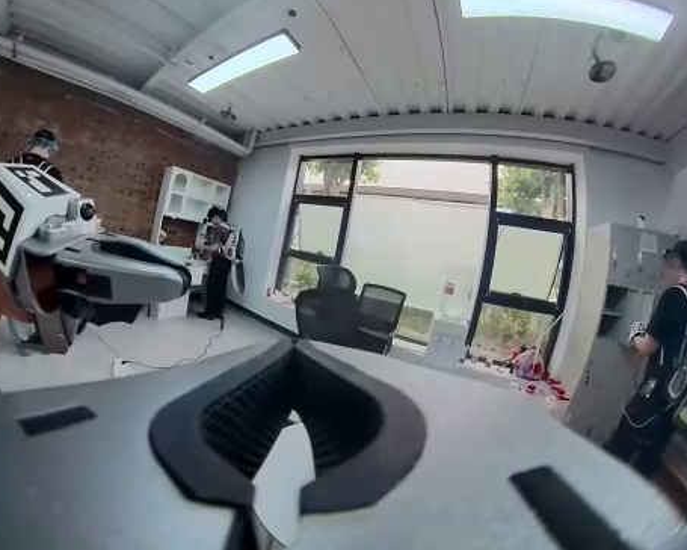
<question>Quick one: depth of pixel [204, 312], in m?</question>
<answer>2.79 m.</answer>
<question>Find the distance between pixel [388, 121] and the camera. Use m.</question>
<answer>2.30 m.</answer>
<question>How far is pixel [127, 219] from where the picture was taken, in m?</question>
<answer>2.04 m.</answer>
